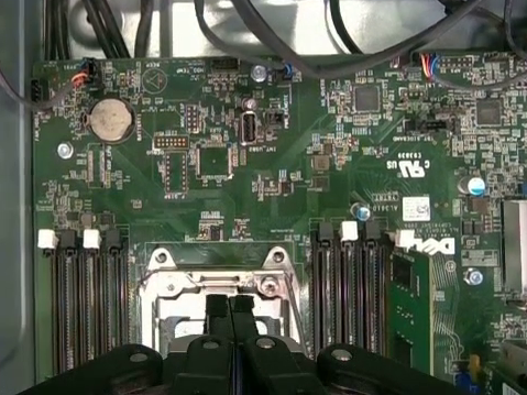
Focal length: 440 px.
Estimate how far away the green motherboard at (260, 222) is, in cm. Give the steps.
Physical size ~ 22.5 cm
Endpoints: (34, 219), (504, 227)
Size in pixels = sqrt((504 - 34)**2 + (227 - 219)**2) = 470 px
Depth = focal length * physical size / size in pixels = 440 * 22.5 / 470 = 21.1 cm
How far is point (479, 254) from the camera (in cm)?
20.6
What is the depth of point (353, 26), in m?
0.22
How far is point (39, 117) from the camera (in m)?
0.21
